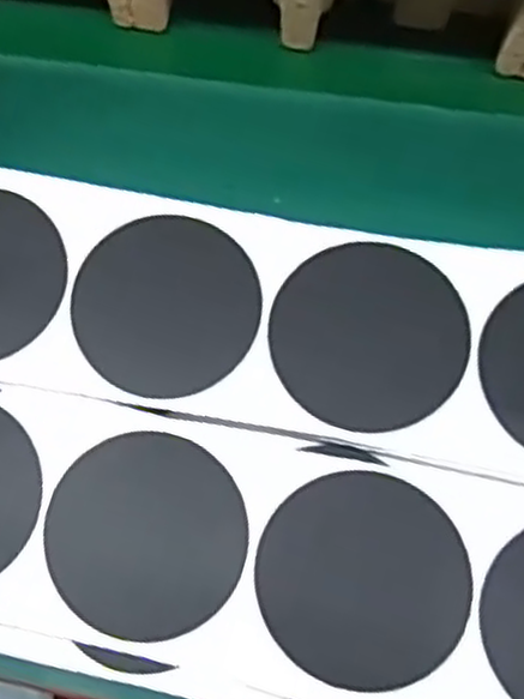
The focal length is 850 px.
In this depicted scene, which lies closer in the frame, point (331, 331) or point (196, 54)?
point (331, 331)

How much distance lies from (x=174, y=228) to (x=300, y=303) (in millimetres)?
75

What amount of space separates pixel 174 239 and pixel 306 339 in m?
0.085

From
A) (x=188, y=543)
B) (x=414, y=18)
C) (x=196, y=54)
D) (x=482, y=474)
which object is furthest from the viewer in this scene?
(x=196, y=54)

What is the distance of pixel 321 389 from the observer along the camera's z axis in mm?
421

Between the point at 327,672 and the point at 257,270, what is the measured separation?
0.193 meters

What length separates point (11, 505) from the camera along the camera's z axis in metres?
0.399

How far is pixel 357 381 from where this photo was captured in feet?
1.388

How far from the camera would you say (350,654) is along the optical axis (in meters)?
0.386

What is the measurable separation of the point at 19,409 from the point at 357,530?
176 millimetres

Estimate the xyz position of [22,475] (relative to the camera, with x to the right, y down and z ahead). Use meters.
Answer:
(-0.116, 0.061, 0.402)

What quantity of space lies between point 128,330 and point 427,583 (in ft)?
0.606

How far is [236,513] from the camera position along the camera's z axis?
0.400m

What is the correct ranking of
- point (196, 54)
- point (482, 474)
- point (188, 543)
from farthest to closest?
point (196, 54), point (482, 474), point (188, 543)

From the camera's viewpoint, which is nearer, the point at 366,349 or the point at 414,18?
the point at 366,349

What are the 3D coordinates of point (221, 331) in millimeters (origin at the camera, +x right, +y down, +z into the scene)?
(-21, -9, 427)

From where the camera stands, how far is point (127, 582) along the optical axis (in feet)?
1.272

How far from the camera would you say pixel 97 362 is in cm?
42.3

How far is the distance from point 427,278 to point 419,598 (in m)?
0.154

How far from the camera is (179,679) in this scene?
16.17 inches

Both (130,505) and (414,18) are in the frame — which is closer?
(130,505)

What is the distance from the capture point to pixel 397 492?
408 mm

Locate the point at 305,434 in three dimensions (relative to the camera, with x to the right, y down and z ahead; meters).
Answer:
(0.020, 0.042, 0.423)
